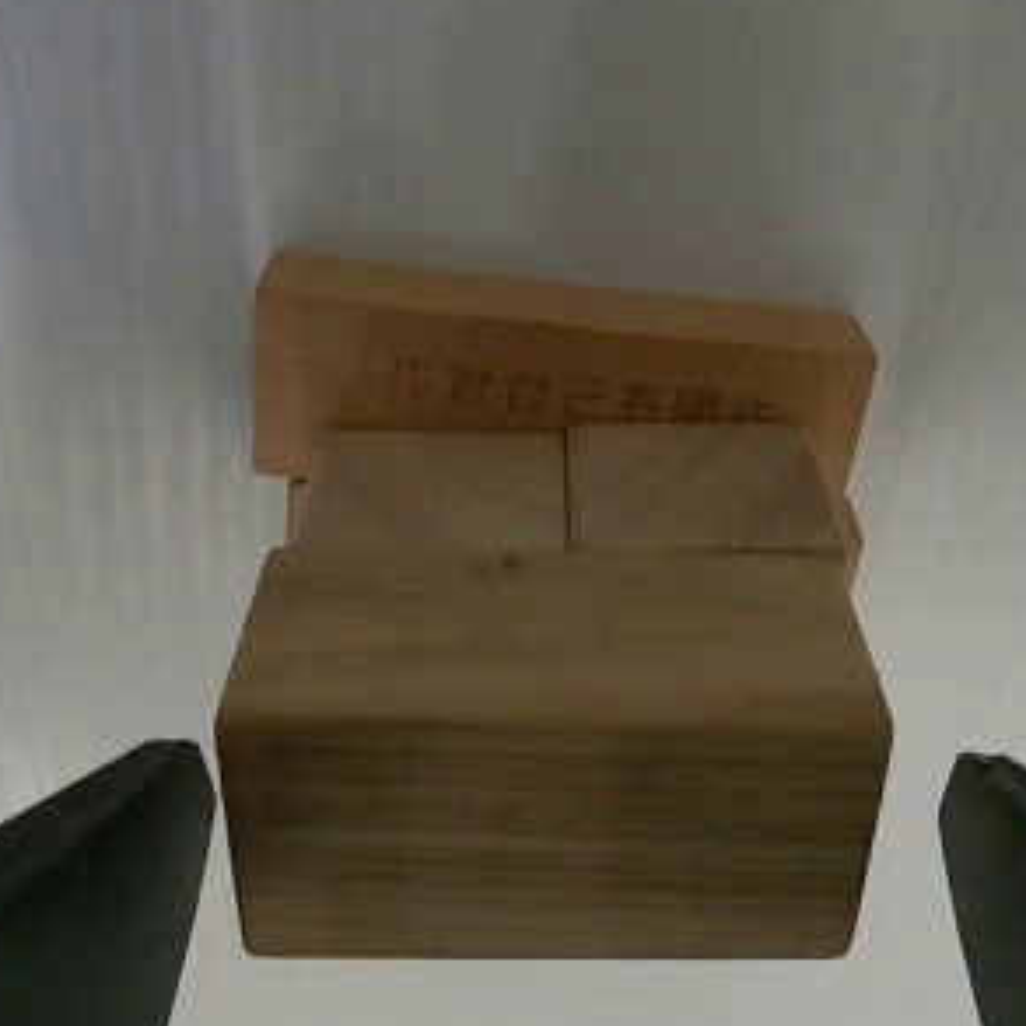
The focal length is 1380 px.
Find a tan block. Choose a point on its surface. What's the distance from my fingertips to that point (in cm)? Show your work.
Where the fingertips would meet: at (563, 784), depth ≈ 14.9 cm
Tan block: at (498, 758), depth ≈ 12.1 cm
Ahead = object depth - fingertip depth = 12.1 - 14.9 = -2.8 cm
Right of the fingertips ≈ -0.5 cm
Down from the fingertips ≈ -0.6 cm
Total distance = sqrt(ahead^2 + right^2 + down^2) = sqrt((-2.8)^2 + (-0.5)^2 + (-0.6)^2) = 2.9 cm
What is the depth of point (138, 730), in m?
0.21
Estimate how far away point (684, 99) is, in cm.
16.2
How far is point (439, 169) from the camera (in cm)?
16.5
